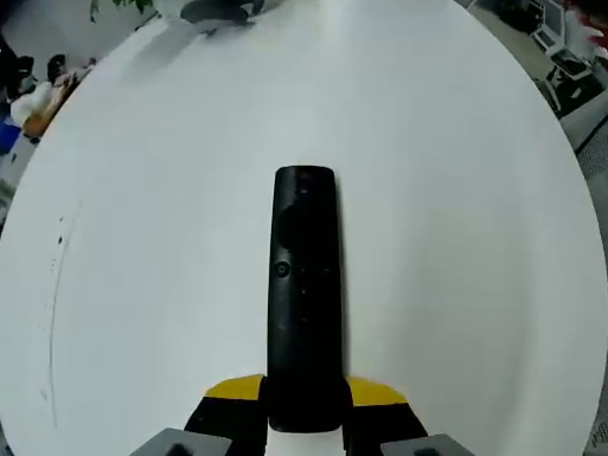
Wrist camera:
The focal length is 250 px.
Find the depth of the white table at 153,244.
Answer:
~17.1 centimetres.
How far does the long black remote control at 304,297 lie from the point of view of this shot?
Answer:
~11.9 centimetres.
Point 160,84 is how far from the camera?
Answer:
~27.1 centimetres.
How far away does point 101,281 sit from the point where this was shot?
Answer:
~16.8 centimetres.
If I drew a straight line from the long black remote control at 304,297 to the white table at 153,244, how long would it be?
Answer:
~13.1 centimetres.
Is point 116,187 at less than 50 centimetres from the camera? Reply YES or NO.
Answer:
YES.
